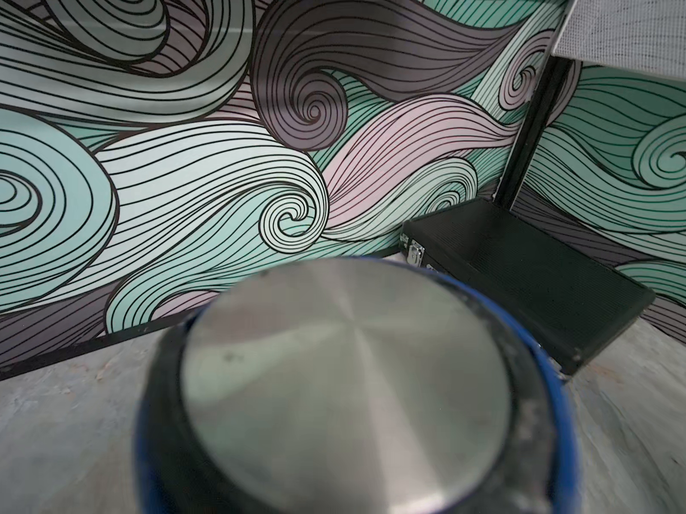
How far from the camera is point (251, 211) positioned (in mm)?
416

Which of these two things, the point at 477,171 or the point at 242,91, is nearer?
the point at 242,91

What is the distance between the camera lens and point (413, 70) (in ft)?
1.354

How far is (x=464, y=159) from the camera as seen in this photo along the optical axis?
21.80 inches

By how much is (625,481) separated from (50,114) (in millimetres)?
641

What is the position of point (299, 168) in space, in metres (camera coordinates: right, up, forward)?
(-0.062, 0.119, 0.418)

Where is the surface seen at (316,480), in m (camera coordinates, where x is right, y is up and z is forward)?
(-0.006, -0.045, 0.061)

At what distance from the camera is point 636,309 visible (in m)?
0.361

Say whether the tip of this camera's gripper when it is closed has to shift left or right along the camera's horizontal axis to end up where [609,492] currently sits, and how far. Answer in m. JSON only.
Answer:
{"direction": "right", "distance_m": 0.251}

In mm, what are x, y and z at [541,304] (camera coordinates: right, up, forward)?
(250, -56, 356)

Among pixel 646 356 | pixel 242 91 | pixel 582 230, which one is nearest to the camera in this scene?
pixel 242 91

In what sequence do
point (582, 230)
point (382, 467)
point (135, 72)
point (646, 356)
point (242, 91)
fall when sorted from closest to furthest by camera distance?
point (382, 467), point (135, 72), point (242, 91), point (646, 356), point (582, 230)

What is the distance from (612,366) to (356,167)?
43.4cm

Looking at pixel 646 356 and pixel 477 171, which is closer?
pixel 646 356

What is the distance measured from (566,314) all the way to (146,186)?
52.3 cm

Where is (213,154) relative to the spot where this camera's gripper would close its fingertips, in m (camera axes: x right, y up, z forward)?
(-0.160, 0.169, 0.264)

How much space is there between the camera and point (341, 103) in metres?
0.393

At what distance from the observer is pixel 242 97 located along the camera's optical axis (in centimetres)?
33.8

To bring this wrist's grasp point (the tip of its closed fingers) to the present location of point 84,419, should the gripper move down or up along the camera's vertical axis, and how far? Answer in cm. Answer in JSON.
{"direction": "down", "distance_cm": 10.8}

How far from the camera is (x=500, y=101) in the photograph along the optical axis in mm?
514

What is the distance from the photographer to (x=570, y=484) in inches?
2.90

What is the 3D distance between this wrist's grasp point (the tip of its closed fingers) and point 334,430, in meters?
0.027

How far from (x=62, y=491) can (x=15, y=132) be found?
0.308 meters

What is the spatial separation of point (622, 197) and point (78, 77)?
0.739 meters

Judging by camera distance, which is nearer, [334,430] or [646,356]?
[334,430]

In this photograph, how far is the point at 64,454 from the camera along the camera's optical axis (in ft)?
0.915

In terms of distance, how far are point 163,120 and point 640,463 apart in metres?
0.601
